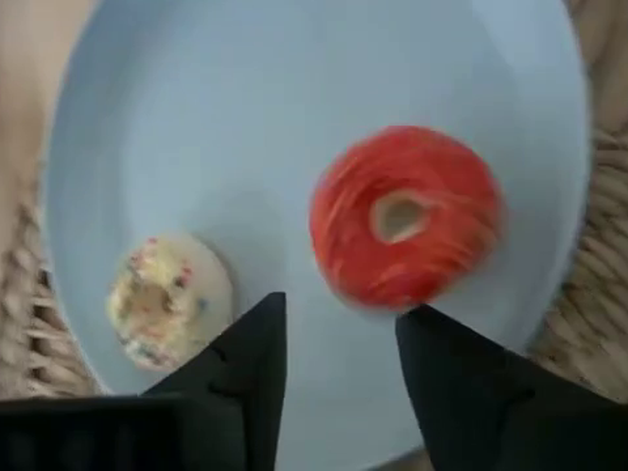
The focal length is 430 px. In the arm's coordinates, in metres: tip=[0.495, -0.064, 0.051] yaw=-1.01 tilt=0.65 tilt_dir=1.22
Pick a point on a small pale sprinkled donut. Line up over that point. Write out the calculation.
Small pale sprinkled donut: pixel (165, 300)
Where the gripper would land: (355, 312)
Error right in the image: about -0.069 m
Error up in the image: about 0.004 m
Image right, in the arm's axes = (cos(yaw), sin(yaw)) = (cos(-1.01), sin(-1.01)) = (0.532, -0.847)
Image up, in the arm's axes = (-sin(yaw), cos(yaw)) = (0.847, 0.532)
Move = error right * image right + error up * image up = -0.069 * (0.532, -0.847) + 0.004 * (0.847, 0.532) = (-0.033, 0.061) m
Goal = tip + move = (0.495, -0.064) + (-0.033, 0.061) = (0.462, -0.003) m
Length of the move = sqrt((-0.033)^2 + 0.061^2) = 0.069 m
Lined up before moving (within 0.02 m)? 0.069 >= 0.02, so no
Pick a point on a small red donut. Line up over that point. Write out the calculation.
Small red donut: pixel (406, 215)
Where the gripper would land: (355, 312)
Error right in the image: about 0.014 m
Error up in the image: about 0.026 m
Image right, in the arm's axes = (cos(yaw), sin(yaw)) = (cos(-1.01), sin(-1.01)) = (0.532, -0.847)
Image up, in the arm's axes = (-sin(yaw), cos(yaw)) = (0.847, 0.532)
Move = error right * image right + error up * image up = 0.014 * (0.532, -0.847) + 0.026 * (0.847, 0.532) = (0.029, 0.002) m
Goal = tip + move = (0.495, -0.064) + (0.029, 0.002) = (0.524, -0.062) m
Length of the move = sqrt(0.029^2 + 0.002^2) = 0.029 m
Lined up before moving (within 0.02 m)? 0.029 >= 0.02, so no
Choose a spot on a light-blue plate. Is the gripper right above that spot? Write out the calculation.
Light-blue plate: pixel (278, 106)
Where the gripper would land: (355, 312)
Error right in the image: about -0.031 m
Error up in the image: about 0.071 m
Image right, in the arm's axes = (cos(yaw), sin(yaw)) = (cos(-1.01), sin(-1.01)) = (0.532, -0.847)
Image up, in the arm's axes = (-sin(yaw), cos(yaw)) = (0.847, 0.532)
Move = error right * image right + error up * image up = -0.031 * (0.532, -0.847) + 0.071 * (0.847, 0.532) = (0.044, 0.064) m
Goal = tip + move = (0.495, -0.064) + (0.044, 0.064) = (0.539, 0.000) m
Length of the move = sqrt(0.044^2 + 0.064^2) = 0.078 m
Lined up (within 0.02 m)? 0.078 >= 0.02, so no
